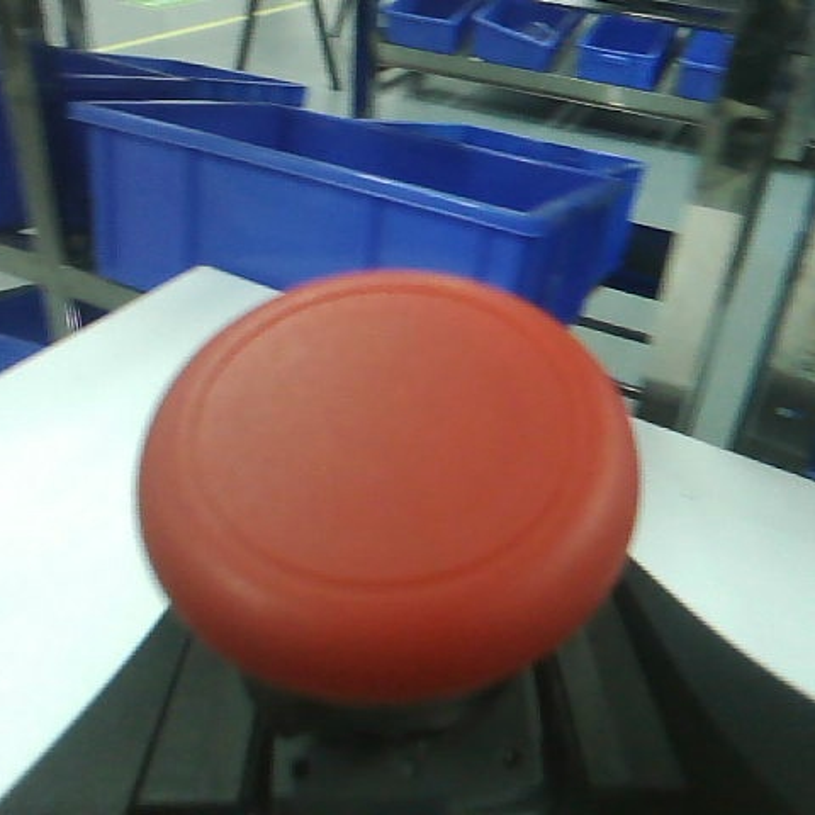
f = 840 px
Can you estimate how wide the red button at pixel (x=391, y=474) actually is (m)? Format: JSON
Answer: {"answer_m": 0.043}
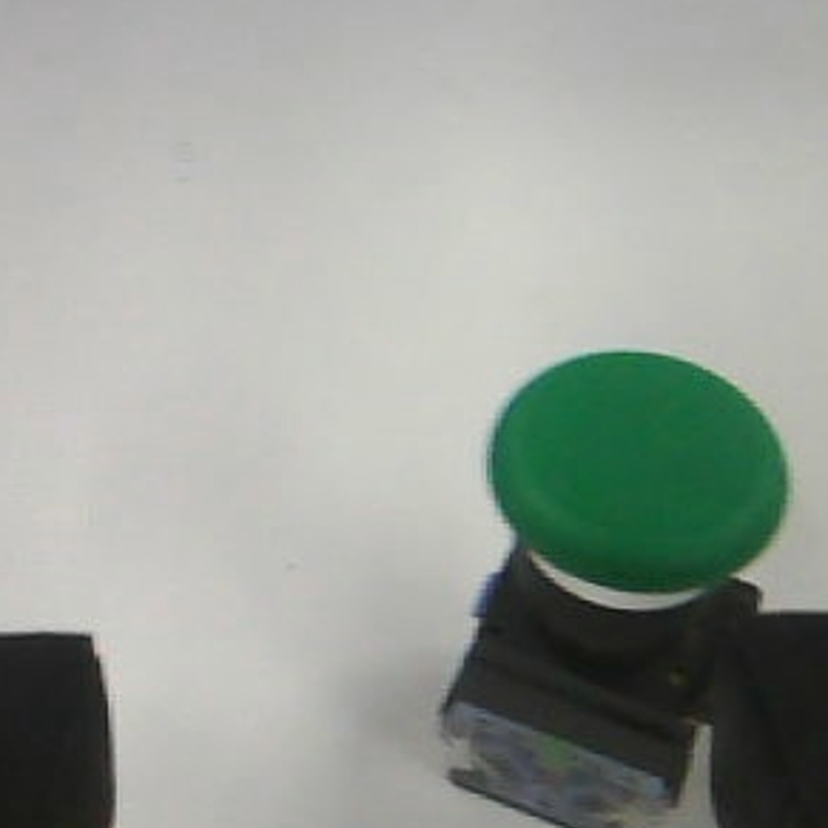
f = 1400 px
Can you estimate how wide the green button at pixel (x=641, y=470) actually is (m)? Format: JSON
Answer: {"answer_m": 0.037}
